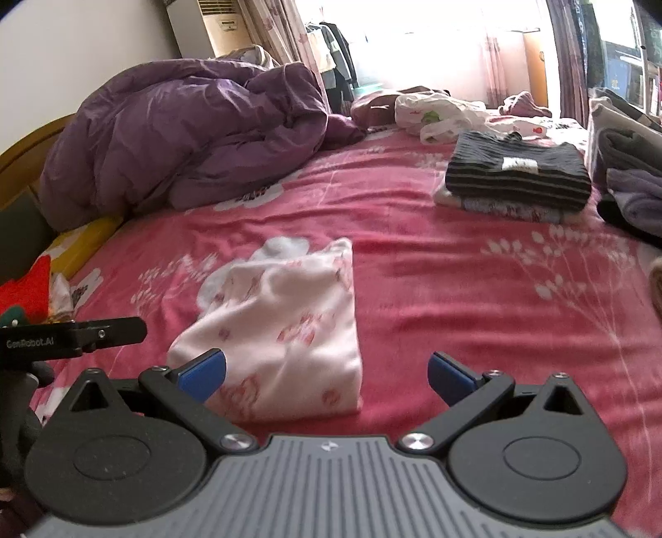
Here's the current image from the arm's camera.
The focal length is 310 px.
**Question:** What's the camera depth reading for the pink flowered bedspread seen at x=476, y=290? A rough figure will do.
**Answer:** About 28cm

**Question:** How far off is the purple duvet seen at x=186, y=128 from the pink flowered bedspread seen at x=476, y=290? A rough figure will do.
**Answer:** About 69cm

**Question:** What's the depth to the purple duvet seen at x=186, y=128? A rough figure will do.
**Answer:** About 61cm

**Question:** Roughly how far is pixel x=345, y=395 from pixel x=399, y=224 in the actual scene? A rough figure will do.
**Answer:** About 25cm

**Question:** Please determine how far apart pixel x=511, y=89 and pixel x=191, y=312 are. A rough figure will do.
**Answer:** About 355cm

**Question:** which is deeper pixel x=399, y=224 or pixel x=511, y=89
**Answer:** Pixel x=511, y=89

